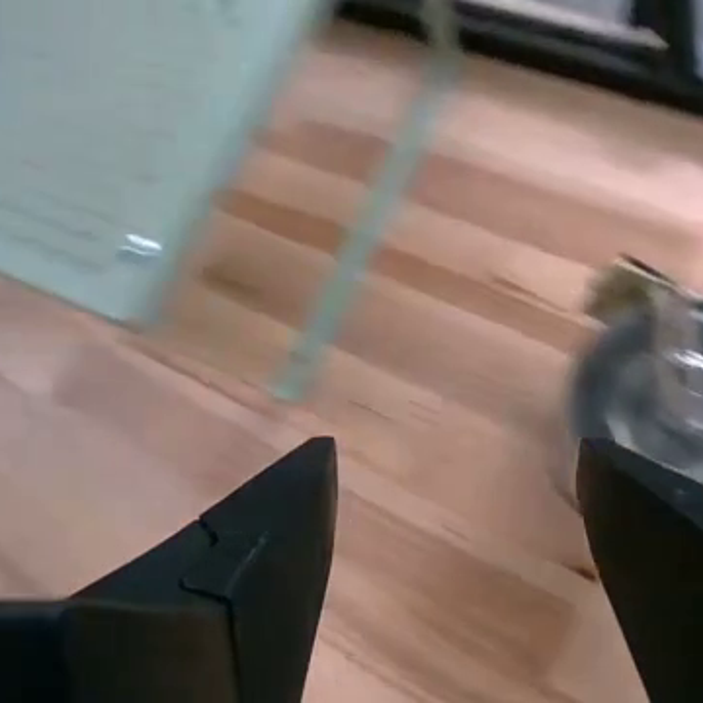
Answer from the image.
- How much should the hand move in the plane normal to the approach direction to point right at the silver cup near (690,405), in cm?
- The alignment correction needed for the silver cup near (690,405) in the end effector's frame is 8.5 cm to the right and 3.4 cm down.
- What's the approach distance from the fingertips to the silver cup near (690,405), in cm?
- Ignoring sideways offset, the silver cup near (690,405) is ahead of the fingertips along the gripper's axis by 9.2 cm.
